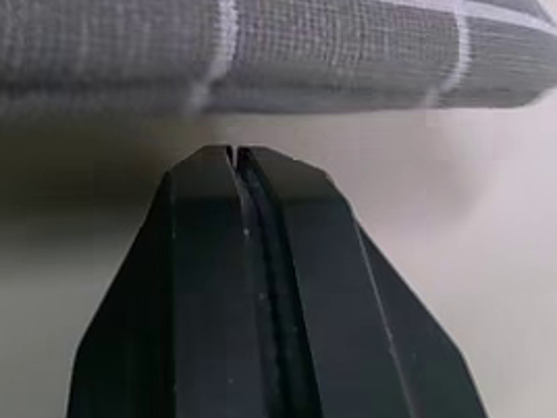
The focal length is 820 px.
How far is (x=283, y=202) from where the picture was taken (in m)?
0.075

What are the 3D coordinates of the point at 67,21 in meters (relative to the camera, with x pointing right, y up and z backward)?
(-0.016, 0.015, -0.061)

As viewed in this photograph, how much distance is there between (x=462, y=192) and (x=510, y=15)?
1.77 inches

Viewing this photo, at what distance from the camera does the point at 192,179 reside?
0.077 meters

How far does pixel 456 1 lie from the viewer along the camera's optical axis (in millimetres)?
107

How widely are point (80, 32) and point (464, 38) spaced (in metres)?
0.059

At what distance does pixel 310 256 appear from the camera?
71 mm

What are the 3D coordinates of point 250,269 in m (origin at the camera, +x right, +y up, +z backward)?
(-0.002, -0.005, -0.069)

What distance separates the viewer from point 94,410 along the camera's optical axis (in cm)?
6.2

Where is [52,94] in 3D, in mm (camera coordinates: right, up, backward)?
(-18, 9, -64)

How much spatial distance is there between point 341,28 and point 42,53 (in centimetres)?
3.5

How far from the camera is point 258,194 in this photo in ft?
0.257

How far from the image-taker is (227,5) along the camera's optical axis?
7.4 centimetres

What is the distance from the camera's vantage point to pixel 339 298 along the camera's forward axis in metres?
0.069

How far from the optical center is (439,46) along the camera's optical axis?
10.1cm
